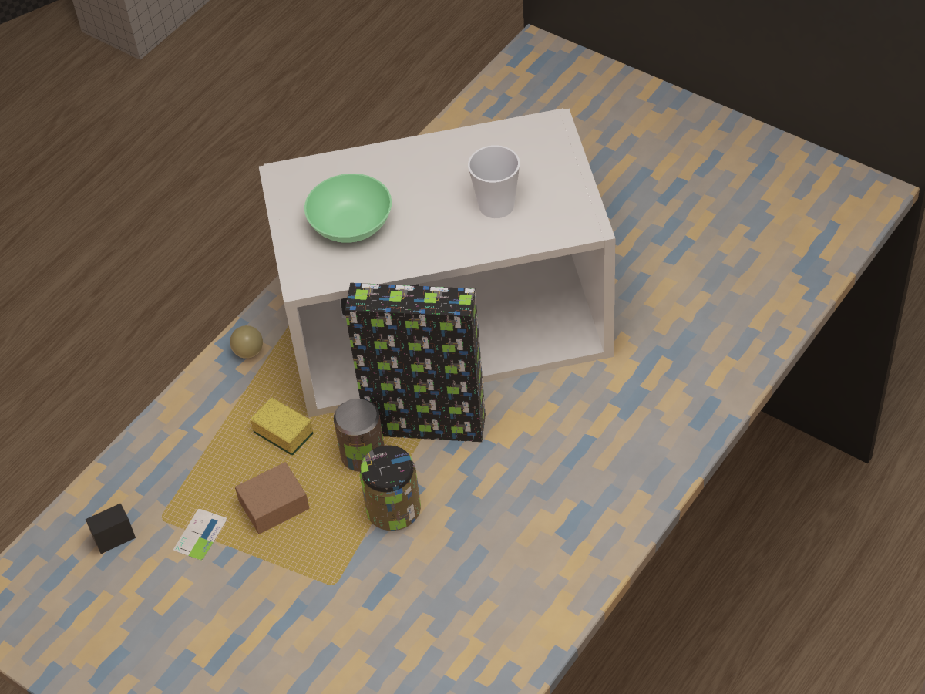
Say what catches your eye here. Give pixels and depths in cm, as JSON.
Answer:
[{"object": "card", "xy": [200, 534], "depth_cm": 281.8}, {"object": "sponge", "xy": [281, 426], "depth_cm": 289.8}]

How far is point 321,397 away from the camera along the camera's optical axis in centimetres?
295.8

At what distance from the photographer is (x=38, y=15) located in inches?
197.19

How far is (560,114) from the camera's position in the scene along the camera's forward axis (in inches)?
116.12

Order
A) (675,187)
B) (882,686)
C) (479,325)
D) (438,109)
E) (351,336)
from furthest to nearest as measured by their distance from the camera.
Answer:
(438,109) > (882,686) > (675,187) > (479,325) > (351,336)

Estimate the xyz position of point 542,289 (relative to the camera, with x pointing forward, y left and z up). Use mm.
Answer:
(3080, -140, 101)

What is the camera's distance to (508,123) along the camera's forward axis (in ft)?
9.655

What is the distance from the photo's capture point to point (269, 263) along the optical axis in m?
4.353

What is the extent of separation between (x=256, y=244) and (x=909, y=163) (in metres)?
1.805

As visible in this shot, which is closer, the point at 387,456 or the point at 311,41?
the point at 387,456

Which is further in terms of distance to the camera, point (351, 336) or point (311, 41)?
point (311, 41)

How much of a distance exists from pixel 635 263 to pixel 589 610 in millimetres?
716

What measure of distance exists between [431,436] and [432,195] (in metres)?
0.398

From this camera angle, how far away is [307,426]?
2.901m

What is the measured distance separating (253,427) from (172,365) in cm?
128.9

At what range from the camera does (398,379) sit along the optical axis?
2.791 meters

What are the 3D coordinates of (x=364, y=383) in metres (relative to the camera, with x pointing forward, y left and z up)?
(2.810, 0.158, -0.059)

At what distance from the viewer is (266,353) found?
304.8 centimetres
